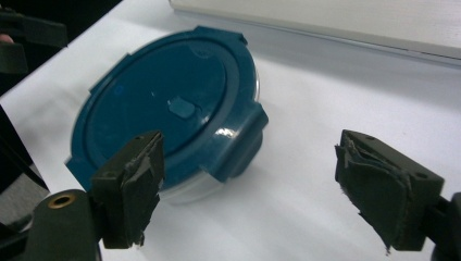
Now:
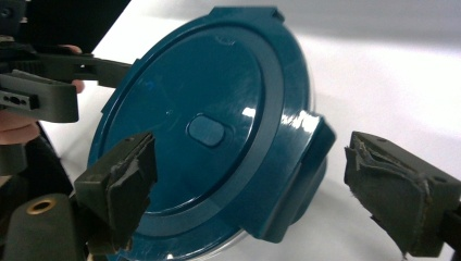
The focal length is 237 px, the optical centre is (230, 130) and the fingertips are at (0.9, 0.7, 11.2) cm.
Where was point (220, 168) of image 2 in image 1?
[189, 132]
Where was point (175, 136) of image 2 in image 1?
[157, 110]
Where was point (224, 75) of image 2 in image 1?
[198, 75]
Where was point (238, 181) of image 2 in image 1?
[200, 139]
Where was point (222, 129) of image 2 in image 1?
[193, 108]
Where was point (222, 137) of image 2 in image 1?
[193, 113]
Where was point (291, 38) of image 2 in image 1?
[250, 57]
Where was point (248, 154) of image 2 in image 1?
[209, 125]
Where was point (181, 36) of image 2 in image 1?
[168, 42]
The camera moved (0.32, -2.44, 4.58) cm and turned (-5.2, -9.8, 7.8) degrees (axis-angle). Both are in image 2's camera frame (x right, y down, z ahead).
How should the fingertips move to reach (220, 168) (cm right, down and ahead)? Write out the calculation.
Match in image 1: (189, 132)
Lens distortion: small
Without the rotation = (189, 132) rotated by (5.2, 9.8, -7.8) degrees = (229, 113)
Disparity in y = 113 − 168 = -55 px
Pixels from centre = 113 − 130 = -17 px
Depth = (focal length × move down − pixels from centre × move ahead) / disparity = (237 × (-2.44) − (-17) × 4.58) / (-55) = (-578.28 − (-77.86)) / (-55) = -500.42 / (-55) = 9.1 cm
Right of the camera = (x − centre x) × depth / focal length = (220 − 230) × 9.1 / 237 = -0.4 cm
Down from the camera = (y − centre y) × depth / focal length = (168 − 130) × 9.1 / 237 = 1.5 cm
Offset = (right, down, depth) − fingertips = (-0.4, 1.5, 9.1) − (0.9, 0.7, 11.2) = (-1.3, 0.8, -2.1) cm
Between the fingers? yes
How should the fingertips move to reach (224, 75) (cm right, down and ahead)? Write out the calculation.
Match in image 1: (198, 75)
Lens distortion: small
Without the rotation = (198, 75) rotated by (5.2, 9.8, -7.8) degrees = (230, 55)
Disparity in y = 55 − 75 = -20 px
Pixels from centre = 55 − 130 = -75 px
Depth = (focal length × move down − pixels from centre × move ahead) / disparity = (237 × (-2.44) − (-75) × 4.58) / (-20) = (-578.28 − (-343.5)) / (-20) = -234.78 / (-20) = 11.7 cm
Right of the camera = (x − centre x) × depth / focal length = (224 − 230) × 11.7 / 237 = -0.3 cm
Down from the camera = (y − centre y) × depth / focal length = (75 − 130) × 11.7 / 237 = -2.7 cm
Offset = (right, down, depth) − fingertips = (-0.3, -2.7, 11.7) − (0.9, 0.7, 11.2) = (-1.2, -3.4, 0.5) cm
Between the fingers? no
